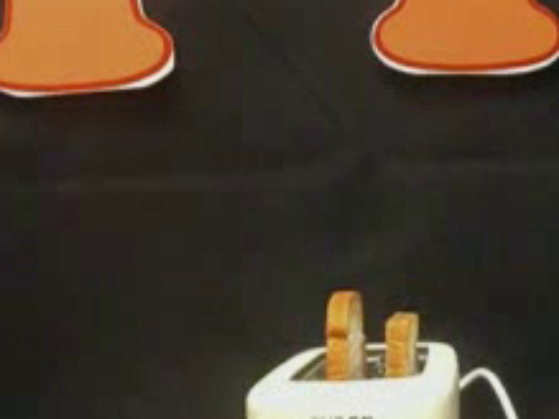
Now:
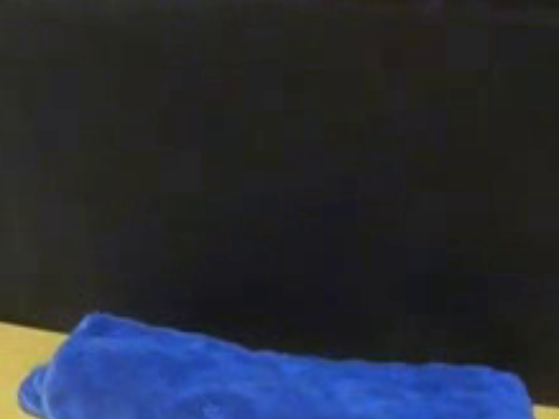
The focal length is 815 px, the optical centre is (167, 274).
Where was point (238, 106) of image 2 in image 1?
out of view
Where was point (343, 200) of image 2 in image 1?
out of view
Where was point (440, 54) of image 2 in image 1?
out of view
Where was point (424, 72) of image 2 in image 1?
out of view
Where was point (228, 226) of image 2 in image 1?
out of view
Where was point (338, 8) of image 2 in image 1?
out of view
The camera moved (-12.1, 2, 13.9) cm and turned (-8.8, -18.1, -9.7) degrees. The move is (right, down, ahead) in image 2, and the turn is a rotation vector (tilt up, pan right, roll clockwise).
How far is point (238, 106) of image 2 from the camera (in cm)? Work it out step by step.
In image 1: out of view, so can't triangulate
Depth by eye ≈ 59.9 cm
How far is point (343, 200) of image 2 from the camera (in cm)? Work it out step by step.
In image 1: out of view, so can't triangulate
Depth by eye ≈ 58.7 cm
